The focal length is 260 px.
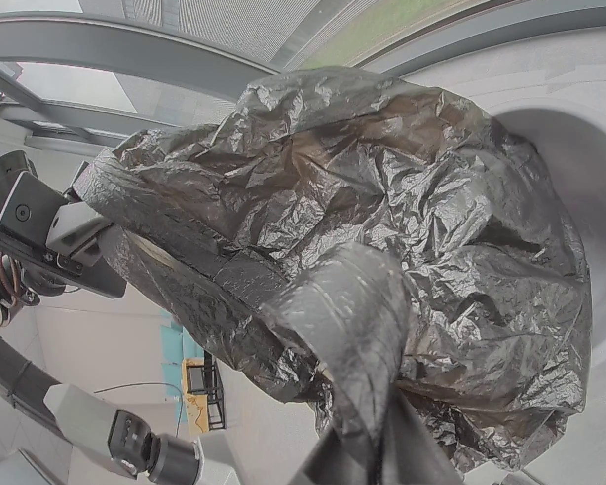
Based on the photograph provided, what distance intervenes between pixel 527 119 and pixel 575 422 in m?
0.421

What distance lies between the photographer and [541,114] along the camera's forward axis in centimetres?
12.9

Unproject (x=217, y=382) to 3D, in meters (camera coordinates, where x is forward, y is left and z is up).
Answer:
(3.283, 1.253, -1.877)

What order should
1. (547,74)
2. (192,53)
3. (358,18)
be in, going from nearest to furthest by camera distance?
1. (547,74)
2. (358,18)
3. (192,53)

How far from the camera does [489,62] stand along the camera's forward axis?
0.365 meters

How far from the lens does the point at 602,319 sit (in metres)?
0.175

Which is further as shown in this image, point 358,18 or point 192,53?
point 192,53

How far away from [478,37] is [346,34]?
38.7 centimetres

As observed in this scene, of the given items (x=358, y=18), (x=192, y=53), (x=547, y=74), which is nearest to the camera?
(x=547, y=74)

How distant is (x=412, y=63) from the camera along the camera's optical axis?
0.538 meters

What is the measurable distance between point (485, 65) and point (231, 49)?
847 millimetres

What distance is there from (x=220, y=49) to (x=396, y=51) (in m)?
0.633

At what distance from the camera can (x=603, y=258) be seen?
0.182 meters

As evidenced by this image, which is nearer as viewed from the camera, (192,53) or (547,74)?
(547,74)

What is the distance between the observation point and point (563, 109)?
0.352 ft

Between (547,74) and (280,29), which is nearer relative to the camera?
(547,74)

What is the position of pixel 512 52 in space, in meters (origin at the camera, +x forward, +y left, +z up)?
(0.316, -0.380, 0.389)

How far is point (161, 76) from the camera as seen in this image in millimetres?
782

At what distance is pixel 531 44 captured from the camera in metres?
0.277

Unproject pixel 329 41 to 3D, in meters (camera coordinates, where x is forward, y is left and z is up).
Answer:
(0.669, -0.047, 0.616)

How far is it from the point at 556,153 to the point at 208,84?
3.374 ft

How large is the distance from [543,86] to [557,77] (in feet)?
0.102

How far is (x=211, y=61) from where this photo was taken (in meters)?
0.823
